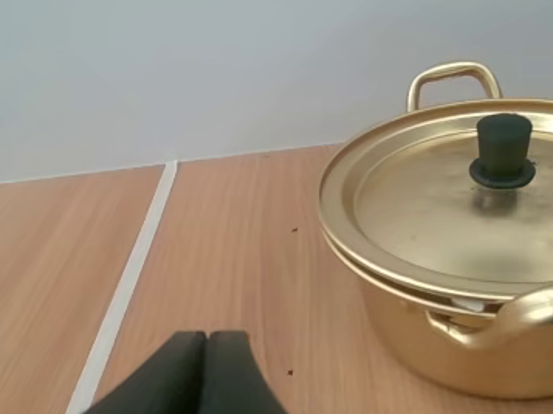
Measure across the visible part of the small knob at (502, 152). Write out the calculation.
Physical size ≈ 3.3 cm
Endpoints: (502, 113), (502, 189)
Apparent size = 189 - 113 = 76 px
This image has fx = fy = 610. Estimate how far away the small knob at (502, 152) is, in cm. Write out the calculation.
Depth = focal length × physical size / apparent size = 610 × 3.3 / 76 = 26.5 cm
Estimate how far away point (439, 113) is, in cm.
33.7
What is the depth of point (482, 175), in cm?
26.5
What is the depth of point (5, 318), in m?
0.368
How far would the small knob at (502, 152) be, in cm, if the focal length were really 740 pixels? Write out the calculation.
Depth = focal length × physical size / apparent size = 740 × 3.3 / 76 = 32.1 cm
